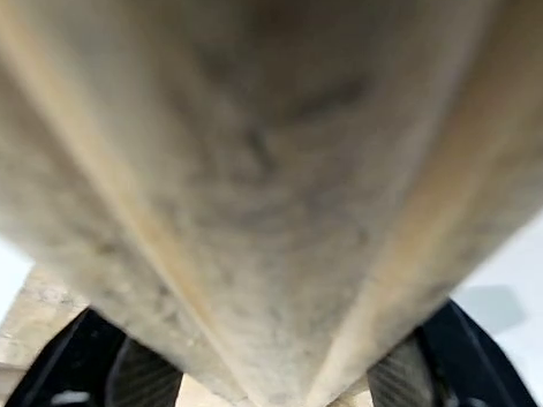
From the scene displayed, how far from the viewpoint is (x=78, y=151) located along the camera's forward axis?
42 millimetres

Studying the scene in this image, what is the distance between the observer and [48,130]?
0.133 ft

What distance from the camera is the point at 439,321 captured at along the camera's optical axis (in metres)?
0.060

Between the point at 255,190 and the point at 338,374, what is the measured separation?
0.166 feet

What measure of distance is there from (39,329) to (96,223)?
17.3 centimetres

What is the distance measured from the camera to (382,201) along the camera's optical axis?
42mm

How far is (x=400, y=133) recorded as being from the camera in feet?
0.124

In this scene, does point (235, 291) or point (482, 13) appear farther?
point (235, 291)

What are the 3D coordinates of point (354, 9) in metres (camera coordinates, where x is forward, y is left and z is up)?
(0.032, -0.007, 0.017)

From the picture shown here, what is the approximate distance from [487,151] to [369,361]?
4.8 cm

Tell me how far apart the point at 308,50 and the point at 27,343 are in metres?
0.202

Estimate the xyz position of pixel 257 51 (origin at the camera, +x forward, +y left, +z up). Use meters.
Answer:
(0.034, 0.001, 0.014)

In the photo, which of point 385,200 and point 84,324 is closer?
point 385,200

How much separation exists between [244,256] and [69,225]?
0.076 ft

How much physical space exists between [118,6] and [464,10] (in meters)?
0.031

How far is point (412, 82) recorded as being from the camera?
0.035 meters

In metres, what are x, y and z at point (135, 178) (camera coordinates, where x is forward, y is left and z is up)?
(0.042, 0.016, 0.003)

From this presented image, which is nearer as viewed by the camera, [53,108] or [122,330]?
[53,108]

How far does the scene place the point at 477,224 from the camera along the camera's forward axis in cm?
4.4

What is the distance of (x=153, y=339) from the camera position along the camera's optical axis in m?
0.064

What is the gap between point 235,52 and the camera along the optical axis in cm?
3.4
